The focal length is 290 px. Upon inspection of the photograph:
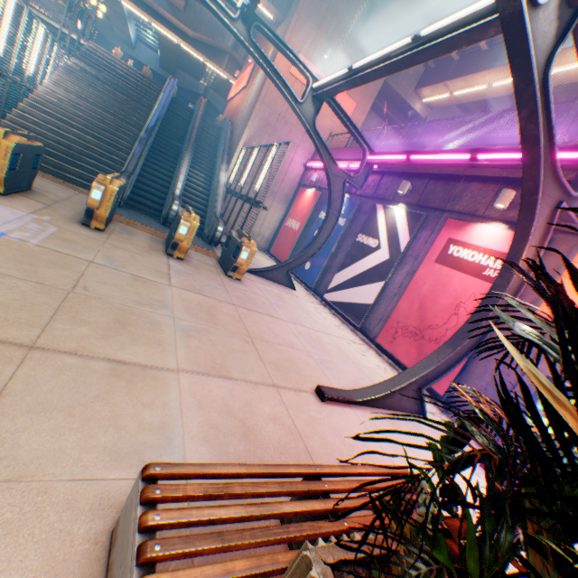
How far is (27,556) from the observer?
1.64m

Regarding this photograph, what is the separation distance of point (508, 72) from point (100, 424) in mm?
21109

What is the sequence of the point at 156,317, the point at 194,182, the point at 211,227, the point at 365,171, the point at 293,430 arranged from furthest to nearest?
the point at 194,182, the point at 211,227, the point at 365,171, the point at 156,317, the point at 293,430

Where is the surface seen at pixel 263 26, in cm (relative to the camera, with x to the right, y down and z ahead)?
(-75, -765, 843)

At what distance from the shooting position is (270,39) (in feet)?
28.2

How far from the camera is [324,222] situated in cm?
1162

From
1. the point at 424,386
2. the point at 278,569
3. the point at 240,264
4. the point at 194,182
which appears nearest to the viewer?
the point at 278,569

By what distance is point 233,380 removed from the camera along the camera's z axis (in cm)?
414

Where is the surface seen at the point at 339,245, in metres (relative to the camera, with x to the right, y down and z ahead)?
(2.22, -1.94, 12.77)

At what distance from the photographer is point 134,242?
791 centimetres

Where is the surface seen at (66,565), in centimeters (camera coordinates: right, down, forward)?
(-129, 161, 168)

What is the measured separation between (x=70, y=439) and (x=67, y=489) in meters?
0.43

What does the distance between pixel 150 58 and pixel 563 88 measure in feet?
157

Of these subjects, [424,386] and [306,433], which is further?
[424,386]

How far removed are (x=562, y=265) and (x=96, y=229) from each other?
1062cm

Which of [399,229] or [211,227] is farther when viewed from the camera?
[211,227]

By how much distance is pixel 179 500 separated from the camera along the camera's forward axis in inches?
68.2

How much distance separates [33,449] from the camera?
2150mm

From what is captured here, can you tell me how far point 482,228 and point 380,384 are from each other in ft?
17.0

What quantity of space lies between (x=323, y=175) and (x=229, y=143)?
6.55 meters

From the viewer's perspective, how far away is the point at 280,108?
1634 cm

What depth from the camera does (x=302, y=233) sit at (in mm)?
15906

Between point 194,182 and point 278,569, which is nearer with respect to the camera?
point 278,569
